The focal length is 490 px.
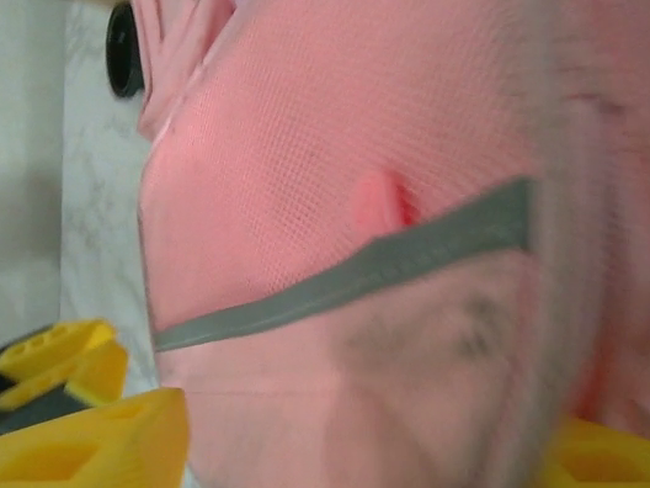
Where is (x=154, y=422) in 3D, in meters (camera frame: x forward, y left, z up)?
(0.079, 0.028, -0.029)

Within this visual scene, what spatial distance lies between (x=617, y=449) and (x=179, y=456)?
0.241 ft

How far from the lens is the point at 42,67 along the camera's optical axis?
0.680 meters

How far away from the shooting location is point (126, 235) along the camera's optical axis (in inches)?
20.63

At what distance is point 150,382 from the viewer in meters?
0.502

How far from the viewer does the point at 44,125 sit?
27.44 inches

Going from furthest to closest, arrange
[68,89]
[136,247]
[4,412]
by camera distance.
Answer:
[68,89] > [136,247] > [4,412]

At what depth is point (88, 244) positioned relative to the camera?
1.973ft

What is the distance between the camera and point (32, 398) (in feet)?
0.802

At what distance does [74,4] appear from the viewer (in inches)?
23.52

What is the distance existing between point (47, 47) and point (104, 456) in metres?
0.780

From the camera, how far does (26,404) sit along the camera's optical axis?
0.790 feet

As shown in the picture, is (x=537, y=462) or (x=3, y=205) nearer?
(x=537, y=462)

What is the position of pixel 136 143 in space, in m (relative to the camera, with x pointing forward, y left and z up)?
(0.494, 0.195, 0.104)

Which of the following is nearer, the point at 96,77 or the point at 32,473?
the point at 32,473

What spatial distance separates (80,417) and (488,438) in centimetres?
6.7

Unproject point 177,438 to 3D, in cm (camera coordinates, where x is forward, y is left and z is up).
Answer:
(9.1, 2.7, -3.6)

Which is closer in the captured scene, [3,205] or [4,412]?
[4,412]

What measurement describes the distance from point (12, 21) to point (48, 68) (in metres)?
0.070

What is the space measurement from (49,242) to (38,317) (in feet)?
0.388

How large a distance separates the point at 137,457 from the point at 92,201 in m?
0.578

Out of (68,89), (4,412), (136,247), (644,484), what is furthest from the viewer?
(68,89)

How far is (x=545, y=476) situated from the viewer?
0.207 feet
